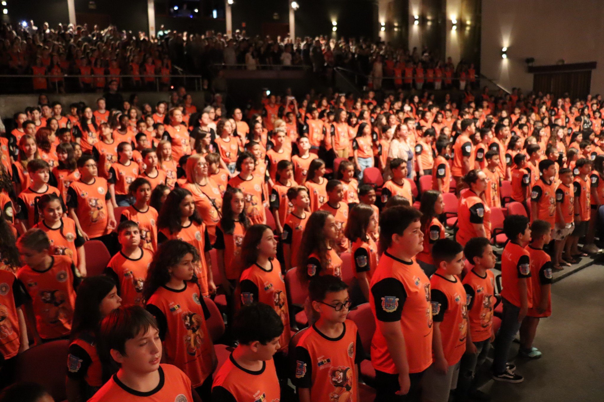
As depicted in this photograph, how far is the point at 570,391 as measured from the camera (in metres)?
3.71

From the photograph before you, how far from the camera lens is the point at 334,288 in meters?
2.56

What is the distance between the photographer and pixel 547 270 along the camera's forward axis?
3.92 metres

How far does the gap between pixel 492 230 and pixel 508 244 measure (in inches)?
88.7

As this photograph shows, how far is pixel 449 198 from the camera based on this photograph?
666cm

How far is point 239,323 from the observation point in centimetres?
230

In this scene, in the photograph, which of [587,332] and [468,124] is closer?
[587,332]

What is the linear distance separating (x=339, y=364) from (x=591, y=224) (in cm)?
593

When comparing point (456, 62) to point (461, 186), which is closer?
point (461, 186)

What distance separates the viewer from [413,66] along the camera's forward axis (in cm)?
1775

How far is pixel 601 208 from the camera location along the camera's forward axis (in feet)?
22.3

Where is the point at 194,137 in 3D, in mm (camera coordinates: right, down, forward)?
(-1720, -1023, 7605)

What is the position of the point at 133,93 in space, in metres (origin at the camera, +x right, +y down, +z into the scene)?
(-4.14, -2.64, 11.69)

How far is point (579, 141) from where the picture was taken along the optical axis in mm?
9156

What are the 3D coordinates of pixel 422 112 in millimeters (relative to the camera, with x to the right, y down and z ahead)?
(2906, -2136, 11430)

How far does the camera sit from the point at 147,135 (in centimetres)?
748

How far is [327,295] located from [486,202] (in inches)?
158

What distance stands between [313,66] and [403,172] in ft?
39.6

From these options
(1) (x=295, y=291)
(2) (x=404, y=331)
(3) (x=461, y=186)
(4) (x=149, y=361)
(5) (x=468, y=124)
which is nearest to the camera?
(4) (x=149, y=361)

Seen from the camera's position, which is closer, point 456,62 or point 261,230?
point 261,230

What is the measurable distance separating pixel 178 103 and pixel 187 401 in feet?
30.8

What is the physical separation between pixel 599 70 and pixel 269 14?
50.3 ft

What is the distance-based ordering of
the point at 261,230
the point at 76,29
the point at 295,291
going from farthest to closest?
the point at 76,29, the point at 295,291, the point at 261,230
